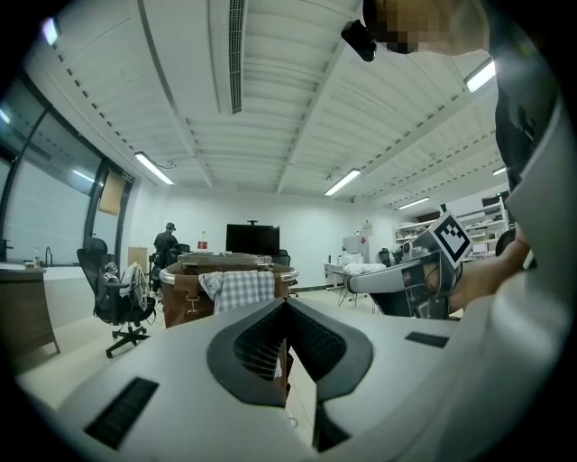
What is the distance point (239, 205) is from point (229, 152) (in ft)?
4.850

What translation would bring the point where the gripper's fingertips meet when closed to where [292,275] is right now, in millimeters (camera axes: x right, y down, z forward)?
(9, 96, 323)

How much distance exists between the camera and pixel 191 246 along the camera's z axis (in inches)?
119.21

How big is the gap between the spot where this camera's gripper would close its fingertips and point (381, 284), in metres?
0.123

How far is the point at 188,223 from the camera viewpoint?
3078 millimetres

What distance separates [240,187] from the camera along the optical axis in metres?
3.586

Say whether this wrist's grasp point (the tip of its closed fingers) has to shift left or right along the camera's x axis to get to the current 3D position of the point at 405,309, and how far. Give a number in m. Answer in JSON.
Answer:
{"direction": "right", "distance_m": 0.174}

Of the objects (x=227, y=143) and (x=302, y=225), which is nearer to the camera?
(x=227, y=143)

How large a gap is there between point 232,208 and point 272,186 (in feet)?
4.281

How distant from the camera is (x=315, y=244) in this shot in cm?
381.8

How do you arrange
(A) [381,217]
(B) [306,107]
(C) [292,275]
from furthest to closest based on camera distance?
(A) [381,217], (B) [306,107], (C) [292,275]

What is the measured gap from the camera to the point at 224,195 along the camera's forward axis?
3.441 m

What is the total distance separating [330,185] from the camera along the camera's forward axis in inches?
144.03

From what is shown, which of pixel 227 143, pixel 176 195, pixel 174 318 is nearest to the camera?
pixel 174 318

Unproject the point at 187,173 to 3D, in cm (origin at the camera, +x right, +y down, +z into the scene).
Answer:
(-247.0, -139.0, 276.3)

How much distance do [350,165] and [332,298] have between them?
3.112 meters

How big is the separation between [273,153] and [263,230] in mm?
1682

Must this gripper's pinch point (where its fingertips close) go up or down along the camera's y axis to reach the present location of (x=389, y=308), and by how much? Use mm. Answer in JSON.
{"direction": "down", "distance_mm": 71}

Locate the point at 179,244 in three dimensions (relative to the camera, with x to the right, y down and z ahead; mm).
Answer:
(-1756, 244, 1877)

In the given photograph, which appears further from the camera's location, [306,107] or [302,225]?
[302,225]

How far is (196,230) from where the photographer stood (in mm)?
3121

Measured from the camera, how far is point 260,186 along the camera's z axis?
3.721 metres

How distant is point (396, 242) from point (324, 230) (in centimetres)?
339.0

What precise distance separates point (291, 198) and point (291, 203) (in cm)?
14.0

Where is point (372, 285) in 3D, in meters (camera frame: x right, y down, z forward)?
(0.112, 0.073, 0.155)

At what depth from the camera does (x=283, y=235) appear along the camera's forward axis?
11.949 ft
